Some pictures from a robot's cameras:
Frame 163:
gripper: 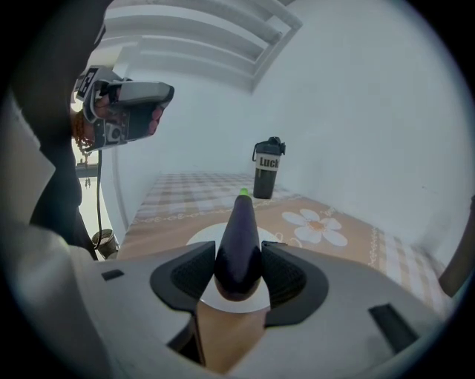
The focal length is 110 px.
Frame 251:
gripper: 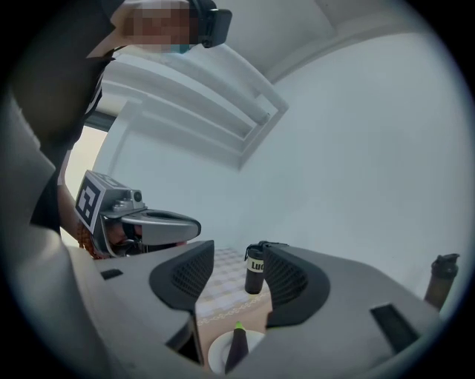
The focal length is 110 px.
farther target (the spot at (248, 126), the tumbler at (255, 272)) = The spot at (248, 126).
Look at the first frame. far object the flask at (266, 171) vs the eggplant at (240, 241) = The flask.
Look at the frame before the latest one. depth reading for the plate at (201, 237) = 17 centimetres.
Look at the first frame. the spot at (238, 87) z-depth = 71 centimetres.
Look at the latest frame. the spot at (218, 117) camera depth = 94 centimetres.
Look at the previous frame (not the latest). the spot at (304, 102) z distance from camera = 43 centimetres.
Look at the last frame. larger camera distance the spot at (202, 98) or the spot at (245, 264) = The spot at (202, 98).
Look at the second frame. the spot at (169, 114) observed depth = 70 centimetres.
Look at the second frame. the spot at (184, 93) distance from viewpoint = 68 centimetres.
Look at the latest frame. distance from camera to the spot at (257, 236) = 71 centimetres.
